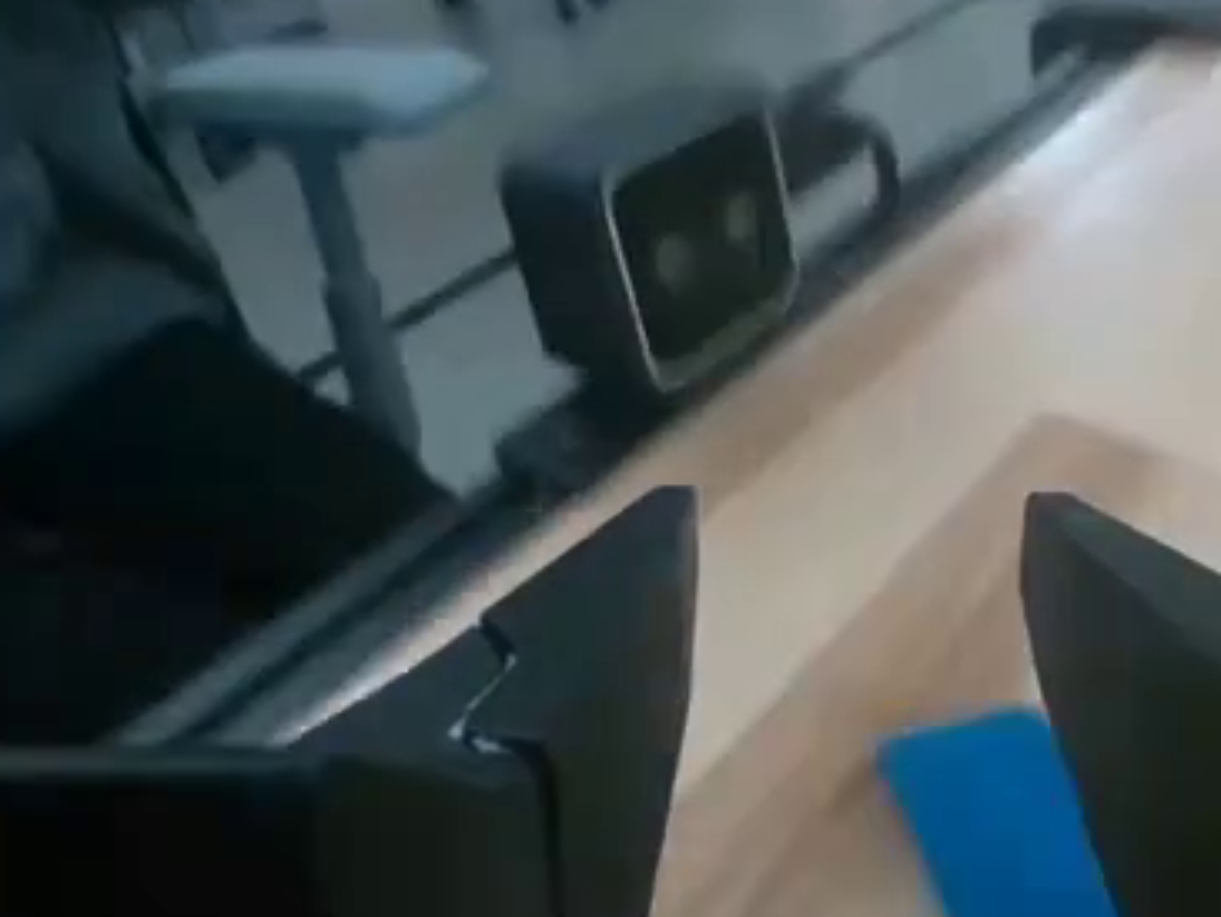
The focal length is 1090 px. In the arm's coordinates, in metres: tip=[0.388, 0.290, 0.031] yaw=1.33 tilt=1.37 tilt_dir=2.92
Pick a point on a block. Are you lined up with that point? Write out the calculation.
Block: at (998, 814)
Spot straight below the gripper: (879, 804)
Gap right in the picture ~ 0.014 m
Gap up in the picture ~ -0.003 m
Picture right, in the arm's axes = (cos(yaw), sin(yaw)) = (cos(1.33), sin(1.33)) = (0.238, 0.971)
Picture up, in the arm's axes = (-sin(yaw), cos(yaw)) = (-0.971, 0.238)
Move = gap right * picture right + gap up * picture up = 0.014 * (0.238, 0.971) + (-0.003) * (-0.971, 0.238) = (0.006, 0.013) m
Target = tip + move = (0.388, 0.290) + (0.006, 0.013) = (0.394, 0.303) m
Distance to move = sqrt(0.006**2 + 0.013**2) = 0.014 m
Lined up (within 0.02 m)? 0.014 < 0.02, so yes
